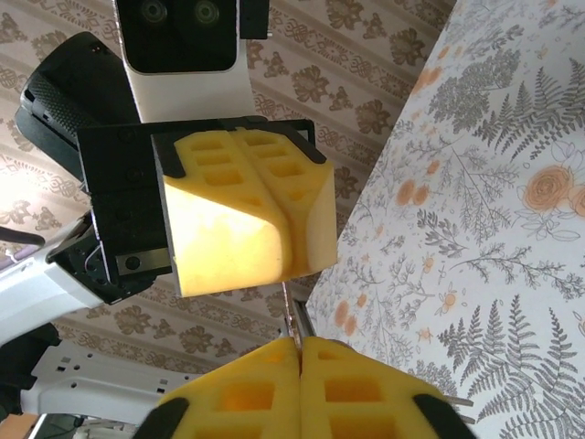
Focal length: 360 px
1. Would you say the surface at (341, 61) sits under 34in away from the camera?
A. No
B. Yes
B
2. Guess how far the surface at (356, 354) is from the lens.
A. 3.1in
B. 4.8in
A
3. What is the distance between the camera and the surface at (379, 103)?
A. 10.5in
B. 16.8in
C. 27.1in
C
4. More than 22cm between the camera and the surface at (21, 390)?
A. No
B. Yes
B
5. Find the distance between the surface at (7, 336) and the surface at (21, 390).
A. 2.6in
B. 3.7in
B
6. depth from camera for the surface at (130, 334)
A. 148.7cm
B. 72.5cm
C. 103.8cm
B
